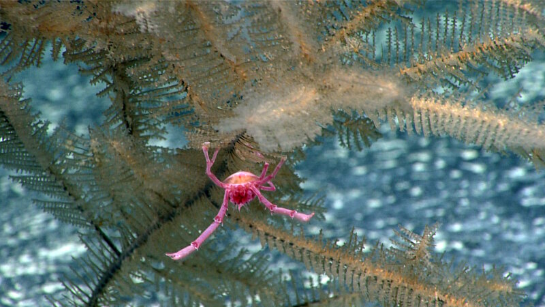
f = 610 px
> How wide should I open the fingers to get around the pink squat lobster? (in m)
0.075m
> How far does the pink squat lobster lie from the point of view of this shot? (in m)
0.307m
